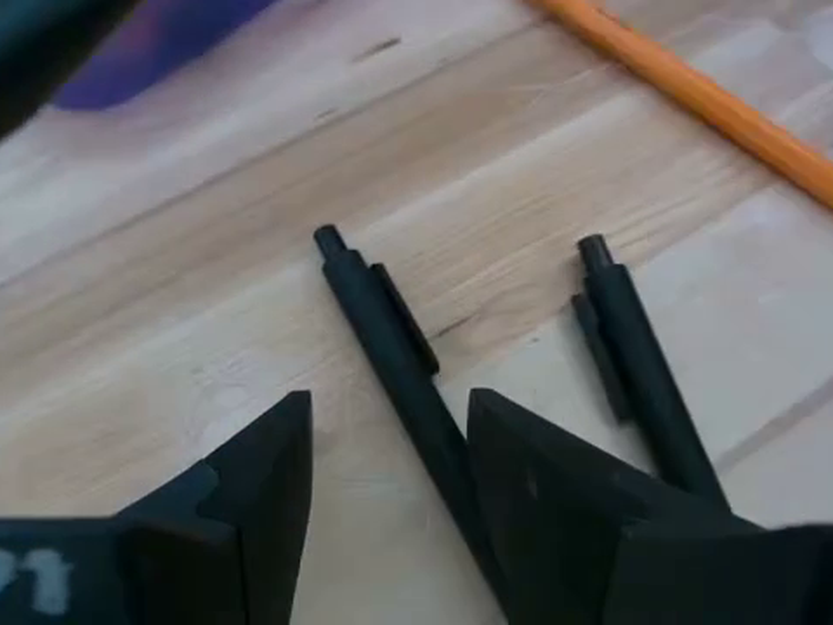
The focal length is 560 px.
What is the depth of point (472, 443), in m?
0.10
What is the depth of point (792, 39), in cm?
16.6
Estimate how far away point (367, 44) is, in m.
0.17
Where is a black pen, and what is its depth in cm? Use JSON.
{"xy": [641, 388], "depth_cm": 12.3}
